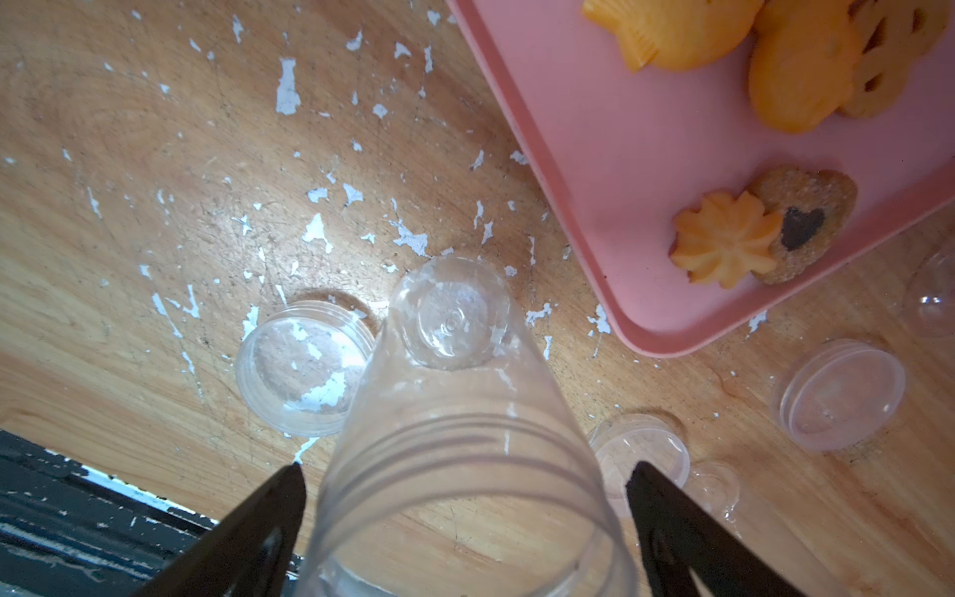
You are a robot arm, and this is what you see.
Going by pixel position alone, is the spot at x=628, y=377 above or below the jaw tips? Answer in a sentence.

The spot at x=628, y=377 appears above the jaw tips in the image.

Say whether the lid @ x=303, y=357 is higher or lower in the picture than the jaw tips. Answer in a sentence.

The lid @ x=303, y=357 is higher in the picture.

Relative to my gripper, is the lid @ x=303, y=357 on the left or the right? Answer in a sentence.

To bring the tool in line with the lid @ x=303, y=357, nudge it left.

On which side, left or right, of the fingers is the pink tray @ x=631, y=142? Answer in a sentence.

To bring the tool in line with the pink tray @ x=631, y=142, nudge it right.

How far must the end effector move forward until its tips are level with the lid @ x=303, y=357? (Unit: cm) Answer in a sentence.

In the pointing direction, the distance still to close between the jaws and the lid @ x=303, y=357 is 8.0 centimetres.

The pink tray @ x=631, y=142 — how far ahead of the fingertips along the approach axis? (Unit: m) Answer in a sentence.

Projected onto the approach axis, the distance from the fingertips to the pink tray @ x=631, y=142 comes to 0.099 metres.

